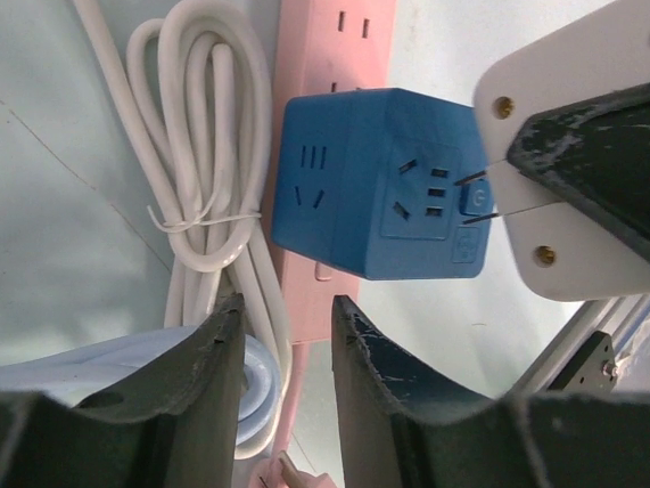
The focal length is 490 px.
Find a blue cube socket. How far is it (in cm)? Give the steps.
Location: (375, 211)
Edge pixels: (376, 278), (396, 89)
Size in pixels = √((396 - 376)² + (278 - 89)²) = 190 px
Actual size ≈ 5.7 cm
Depth = focal length × actual size / size in pixels = 490 × 5.7 / 190 = 14.7 cm
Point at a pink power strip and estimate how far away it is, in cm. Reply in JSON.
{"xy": [337, 14], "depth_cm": 19.5}
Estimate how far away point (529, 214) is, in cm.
12.5
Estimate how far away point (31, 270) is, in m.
0.18
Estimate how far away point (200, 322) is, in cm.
19.1
